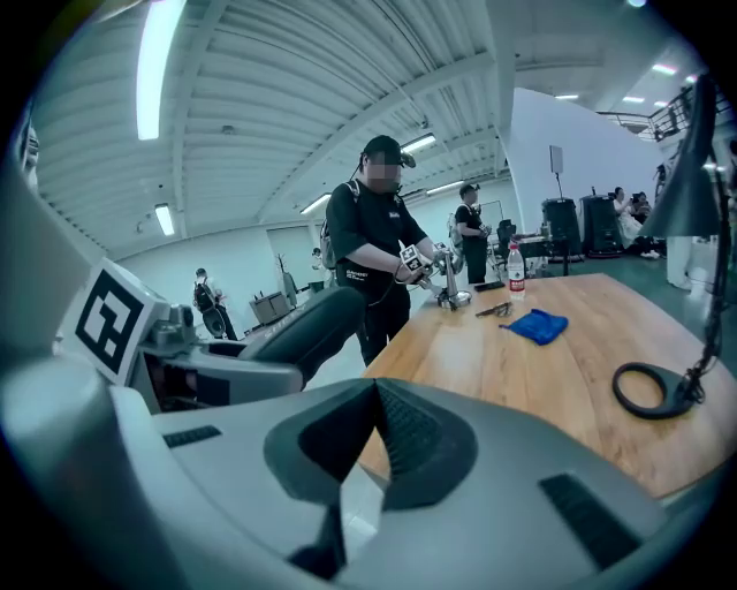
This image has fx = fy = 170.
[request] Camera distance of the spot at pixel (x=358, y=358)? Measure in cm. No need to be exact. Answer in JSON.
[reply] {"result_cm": 201}
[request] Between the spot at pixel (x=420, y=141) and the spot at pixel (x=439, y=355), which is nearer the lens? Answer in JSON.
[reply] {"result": "spot at pixel (x=439, y=355)"}
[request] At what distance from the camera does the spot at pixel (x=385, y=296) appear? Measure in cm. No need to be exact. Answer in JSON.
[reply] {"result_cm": 96}
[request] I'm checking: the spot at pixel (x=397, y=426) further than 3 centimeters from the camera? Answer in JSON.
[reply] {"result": true}
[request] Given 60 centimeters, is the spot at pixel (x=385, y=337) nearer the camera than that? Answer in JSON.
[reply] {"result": false}
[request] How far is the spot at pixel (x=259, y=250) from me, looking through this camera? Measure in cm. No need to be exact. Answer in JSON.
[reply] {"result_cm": 409}
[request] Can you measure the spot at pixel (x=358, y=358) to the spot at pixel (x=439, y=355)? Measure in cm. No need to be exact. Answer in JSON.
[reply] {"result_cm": 169}
